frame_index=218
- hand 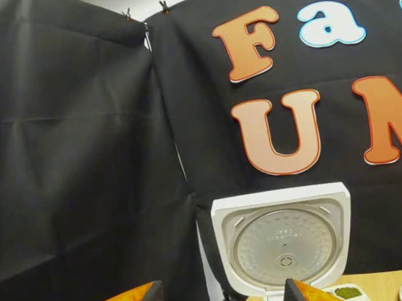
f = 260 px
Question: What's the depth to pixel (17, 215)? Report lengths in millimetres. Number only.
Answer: 472

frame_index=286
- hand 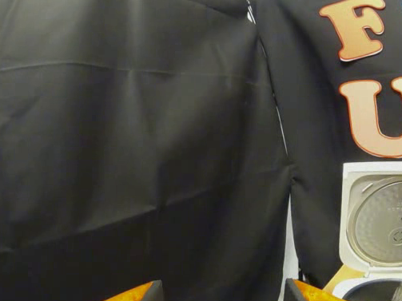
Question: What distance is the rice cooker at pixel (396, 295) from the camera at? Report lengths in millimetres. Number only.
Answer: 312

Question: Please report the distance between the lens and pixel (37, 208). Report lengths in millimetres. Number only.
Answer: 423

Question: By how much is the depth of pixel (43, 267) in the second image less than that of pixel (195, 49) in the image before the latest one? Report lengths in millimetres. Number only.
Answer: 661

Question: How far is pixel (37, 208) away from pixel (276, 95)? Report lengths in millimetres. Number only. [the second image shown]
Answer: 1016

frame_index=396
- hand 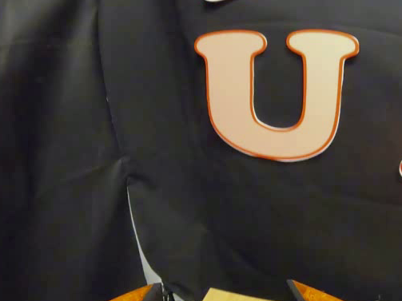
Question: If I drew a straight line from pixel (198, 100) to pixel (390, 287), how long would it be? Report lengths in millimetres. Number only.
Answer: 734

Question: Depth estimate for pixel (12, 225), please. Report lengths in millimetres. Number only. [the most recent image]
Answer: 424

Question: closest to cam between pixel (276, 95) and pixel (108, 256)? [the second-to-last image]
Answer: pixel (108, 256)

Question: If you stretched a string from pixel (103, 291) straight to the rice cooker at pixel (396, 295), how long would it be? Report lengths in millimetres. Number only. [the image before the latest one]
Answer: 660

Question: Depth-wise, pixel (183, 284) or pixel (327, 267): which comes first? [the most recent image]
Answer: pixel (327, 267)

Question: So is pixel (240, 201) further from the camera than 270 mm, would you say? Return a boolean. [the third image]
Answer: True

